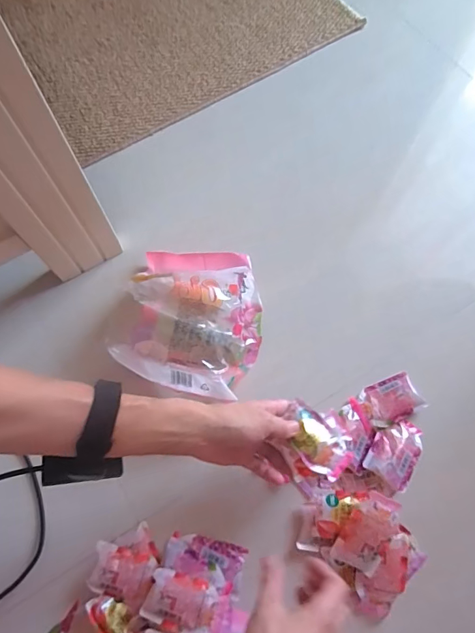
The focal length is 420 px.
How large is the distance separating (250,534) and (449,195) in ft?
1.766

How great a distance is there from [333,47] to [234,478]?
715mm

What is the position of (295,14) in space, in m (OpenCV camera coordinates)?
(0.104, -0.541, 0.752)

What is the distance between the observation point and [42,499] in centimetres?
49.2

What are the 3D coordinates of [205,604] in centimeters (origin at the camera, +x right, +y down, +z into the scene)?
(-3.3, 29.4, 43.5)

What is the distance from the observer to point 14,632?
1.470 ft

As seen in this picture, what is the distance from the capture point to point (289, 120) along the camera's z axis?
2.191 feet

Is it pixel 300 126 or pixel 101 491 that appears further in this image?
pixel 300 126

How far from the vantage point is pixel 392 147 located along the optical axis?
64.6cm

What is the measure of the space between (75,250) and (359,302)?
0.395 m

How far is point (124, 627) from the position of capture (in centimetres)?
44.6

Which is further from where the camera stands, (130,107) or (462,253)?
(130,107)

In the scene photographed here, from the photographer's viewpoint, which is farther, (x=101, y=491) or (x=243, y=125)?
(x=243, y=125)

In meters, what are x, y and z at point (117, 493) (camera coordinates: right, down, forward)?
(-0.142, 0.209, 0.501)

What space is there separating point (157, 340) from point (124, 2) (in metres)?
0.668

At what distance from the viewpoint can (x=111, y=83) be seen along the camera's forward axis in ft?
2.333

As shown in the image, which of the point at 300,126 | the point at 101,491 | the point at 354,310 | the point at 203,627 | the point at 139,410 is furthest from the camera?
the point at 300,126

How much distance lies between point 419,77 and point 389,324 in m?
0.414

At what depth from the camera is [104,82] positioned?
713 millimetres

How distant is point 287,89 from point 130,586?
0.732m

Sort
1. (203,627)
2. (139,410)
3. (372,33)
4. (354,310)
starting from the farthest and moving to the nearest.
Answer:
(372,33) > (354,310) > (203,627) > (139,410)

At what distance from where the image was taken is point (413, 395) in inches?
20.43

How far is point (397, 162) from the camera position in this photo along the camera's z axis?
0.637 metres
